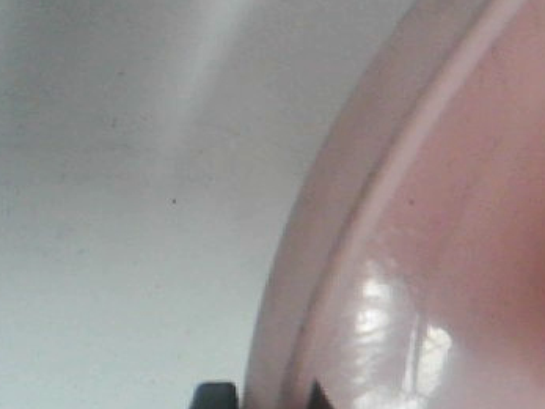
Pick the farther one: the spot at x=117, y=0 or the spot at x=223, y=244.

The spot at x=223, y=244.

Which is the far one, the spot at x=231, y=310 or the spot at x=60, y=180?

The spot at x=231, y=310.

Length of the straight line joining the spot at x=223, y=244 and the spot at x=27, y=156? (in centimetres) A rough figure will do. Spell it out.

Six centimetres.

Estimate how far the spot at x=231, y=310 lies from the spot at x=60, y=180 in the physical scene. (in centimetres) A rough figure will do. Spell it out.

Seven centimetres.

Quick one: the spot at x=27, y=156 nearer the lens than the spot at x=305, y=13? Write 1 for yes and 0 for no.

1

Between the spot at x=117, y=0 and the spot at x=305, y=13, how far is it? (in centimetres) A rough figure will do. Spell it out.

Five centimetres.

Find the depth of the spot at x=245, y=14. (in centimetres) A rough figure will do. Spell it out.

Nineteen centimetres.

